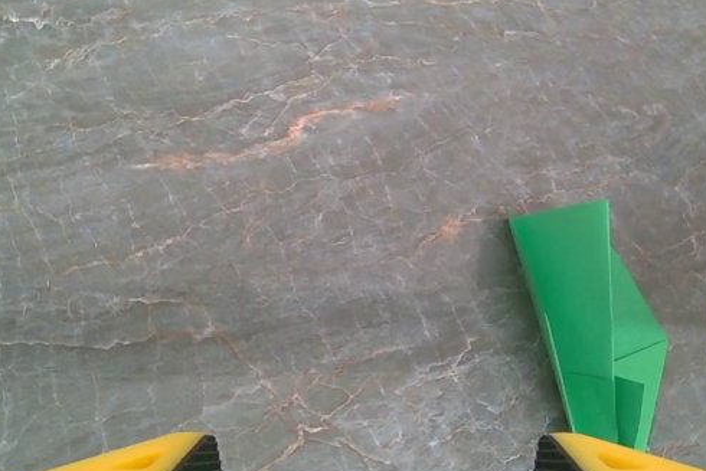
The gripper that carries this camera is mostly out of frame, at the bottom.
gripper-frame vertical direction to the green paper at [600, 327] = Down.
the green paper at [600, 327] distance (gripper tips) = 241 millimetres.
